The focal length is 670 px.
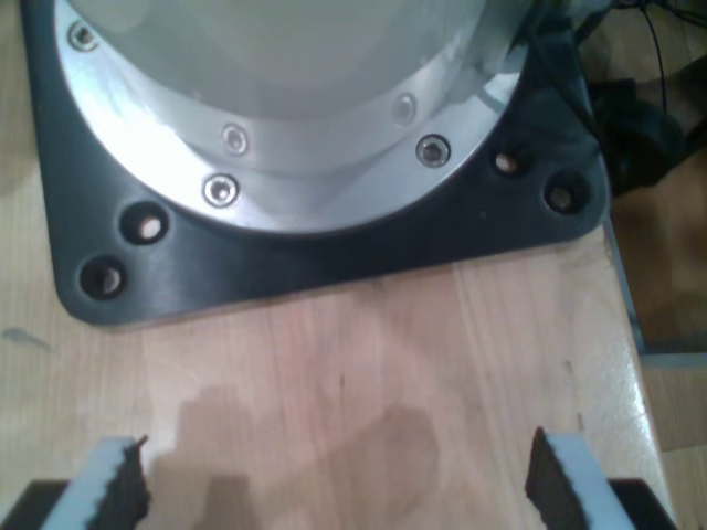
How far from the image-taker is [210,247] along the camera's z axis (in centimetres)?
17.4

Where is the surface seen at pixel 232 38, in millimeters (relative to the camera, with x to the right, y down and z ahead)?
(-19, -36, 106)

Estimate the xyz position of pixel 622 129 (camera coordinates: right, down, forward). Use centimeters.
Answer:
(6.9, -3.6, 17.5)

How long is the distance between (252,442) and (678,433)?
0.751m

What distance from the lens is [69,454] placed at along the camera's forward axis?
0.171 metres

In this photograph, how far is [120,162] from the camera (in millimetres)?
166

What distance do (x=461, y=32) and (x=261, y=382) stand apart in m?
0.097

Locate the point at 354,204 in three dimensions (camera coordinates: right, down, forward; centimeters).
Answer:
(0.0, -1.6, 16.4)

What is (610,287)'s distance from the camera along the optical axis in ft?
0.583

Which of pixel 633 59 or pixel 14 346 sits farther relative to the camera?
pixel 633 59

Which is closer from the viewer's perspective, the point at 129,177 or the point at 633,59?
the point at 129,177

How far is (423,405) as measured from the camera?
0.568ft

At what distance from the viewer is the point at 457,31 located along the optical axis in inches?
5.30

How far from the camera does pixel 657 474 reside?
0.171 meters

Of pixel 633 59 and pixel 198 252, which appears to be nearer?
pixel 198 252

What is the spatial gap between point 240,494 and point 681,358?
72.0 cm

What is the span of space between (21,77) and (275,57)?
0.356 ft

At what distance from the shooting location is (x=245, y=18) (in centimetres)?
10.0

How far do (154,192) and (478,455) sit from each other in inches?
4.21

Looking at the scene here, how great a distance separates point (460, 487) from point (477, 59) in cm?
10.6

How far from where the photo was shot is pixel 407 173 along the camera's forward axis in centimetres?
16.5
